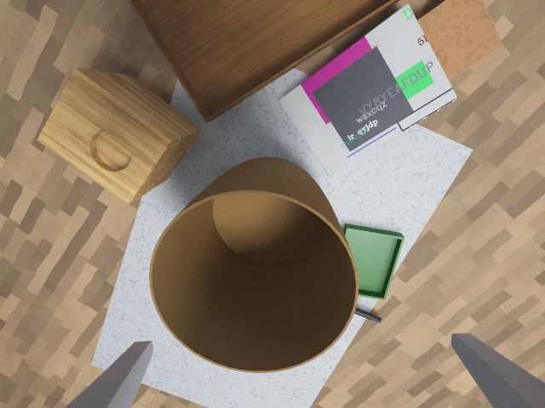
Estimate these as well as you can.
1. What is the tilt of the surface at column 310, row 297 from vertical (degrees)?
2 degrees
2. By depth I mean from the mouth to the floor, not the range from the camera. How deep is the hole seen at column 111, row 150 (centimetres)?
0.7 cm
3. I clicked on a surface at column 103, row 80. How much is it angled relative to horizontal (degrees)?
90 degrees
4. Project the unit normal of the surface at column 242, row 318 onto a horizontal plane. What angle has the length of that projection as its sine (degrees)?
89 degrees
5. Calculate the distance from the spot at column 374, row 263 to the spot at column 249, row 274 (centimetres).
11.5 cm
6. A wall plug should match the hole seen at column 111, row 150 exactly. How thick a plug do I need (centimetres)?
2.7 cm
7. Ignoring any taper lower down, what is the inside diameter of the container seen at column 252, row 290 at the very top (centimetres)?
10.8 cm
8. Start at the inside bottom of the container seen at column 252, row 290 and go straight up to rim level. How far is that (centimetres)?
12.0 cm
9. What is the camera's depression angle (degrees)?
71 degrees
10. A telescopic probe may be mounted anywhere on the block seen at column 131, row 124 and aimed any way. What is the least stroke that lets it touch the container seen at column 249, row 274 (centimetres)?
3.3 cm
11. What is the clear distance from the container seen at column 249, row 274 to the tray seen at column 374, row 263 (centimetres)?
1.8 cm
